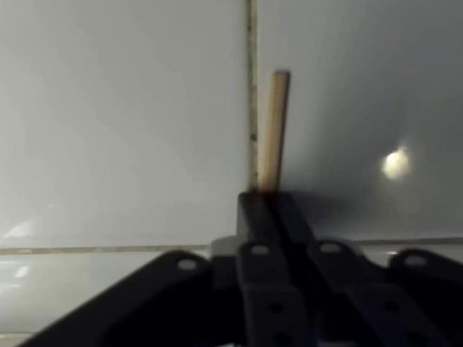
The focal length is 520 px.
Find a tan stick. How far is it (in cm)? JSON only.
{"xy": [269, 175], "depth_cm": 16.6}
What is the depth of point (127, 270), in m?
0.185
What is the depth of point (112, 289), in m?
0.112
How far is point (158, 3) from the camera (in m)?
0.149
